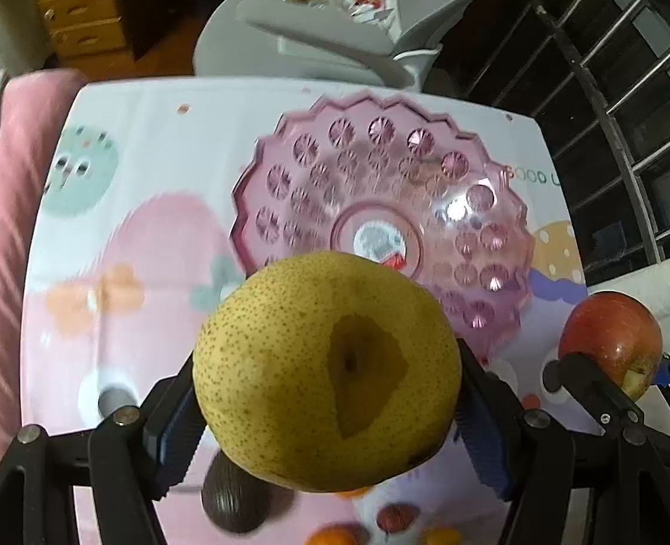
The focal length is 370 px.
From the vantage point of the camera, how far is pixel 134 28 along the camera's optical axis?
3.213ft

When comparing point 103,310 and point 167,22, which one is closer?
point 103,310

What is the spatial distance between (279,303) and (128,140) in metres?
0.37

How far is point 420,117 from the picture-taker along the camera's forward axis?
0.34 metres

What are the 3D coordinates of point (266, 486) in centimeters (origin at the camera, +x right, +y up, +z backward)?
(-5.3, -17.1, -25.2)

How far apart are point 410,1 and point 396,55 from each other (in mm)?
132

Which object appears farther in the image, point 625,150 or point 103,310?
point 625,150

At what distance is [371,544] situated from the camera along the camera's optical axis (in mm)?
279

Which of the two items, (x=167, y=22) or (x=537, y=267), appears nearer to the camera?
(x=537, y=267)

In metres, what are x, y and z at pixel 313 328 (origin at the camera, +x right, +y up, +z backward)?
(-0.004, -0.012, -0.076)

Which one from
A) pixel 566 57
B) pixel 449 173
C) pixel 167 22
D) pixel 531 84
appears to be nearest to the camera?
pixel 449 173

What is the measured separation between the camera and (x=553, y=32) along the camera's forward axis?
52.7 cm

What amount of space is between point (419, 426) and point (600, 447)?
1.93 inches

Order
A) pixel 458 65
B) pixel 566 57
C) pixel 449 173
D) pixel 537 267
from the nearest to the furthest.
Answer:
pixel 449 173
pixel 537 267
pixel 566 57
pixel 458 65

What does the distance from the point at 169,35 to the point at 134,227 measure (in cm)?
135.0

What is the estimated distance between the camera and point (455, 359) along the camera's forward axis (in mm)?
88

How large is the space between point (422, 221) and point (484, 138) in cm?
17.8

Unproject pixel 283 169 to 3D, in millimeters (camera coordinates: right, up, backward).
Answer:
(-46, 92, -315)

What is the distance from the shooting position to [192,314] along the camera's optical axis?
1.012ft

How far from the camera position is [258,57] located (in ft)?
2.08

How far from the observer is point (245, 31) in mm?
653

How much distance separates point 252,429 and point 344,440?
0.02 metres

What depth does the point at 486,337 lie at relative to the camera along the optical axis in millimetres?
288
